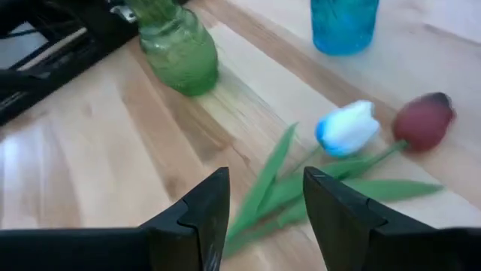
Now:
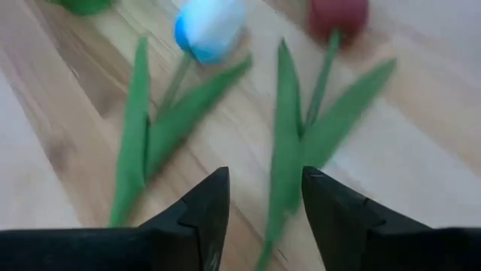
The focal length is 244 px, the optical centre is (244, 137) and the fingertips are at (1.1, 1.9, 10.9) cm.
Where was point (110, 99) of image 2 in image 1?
[209, 152]
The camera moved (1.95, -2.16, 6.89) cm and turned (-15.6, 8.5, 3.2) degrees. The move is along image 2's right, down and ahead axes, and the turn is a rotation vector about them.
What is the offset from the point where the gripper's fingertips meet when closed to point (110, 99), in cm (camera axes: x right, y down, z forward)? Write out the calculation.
In image 1: (209, 152)
Lens distortion: small
With the camera's turn undone = (209, 152) rotated by (15.6, -8.5, -3.2) degrees = (169, 87)
Parallax in x = 169 - 110 = 59 px
Pixels from centre = 169 - 244 = -75 px
Depth = (focal length * move right - pixels from centre * move ahead) / parallax = (244 * 1.95 - (-75) * 6.89) / 59 = (475.8 - (-516.75)) / 59 = 992.55 / 59 = 16.8 cm
Right of the camera: about -9.4 cm
Down from the camera: about -2.6 cm
Offset = (right, down, depth) - fingertips = (-9.4, -2.6, 16.8) - (1.1, 1.9, 10.9) = (-10.5, -4.5, 5.9) cm
Between the fingers? no
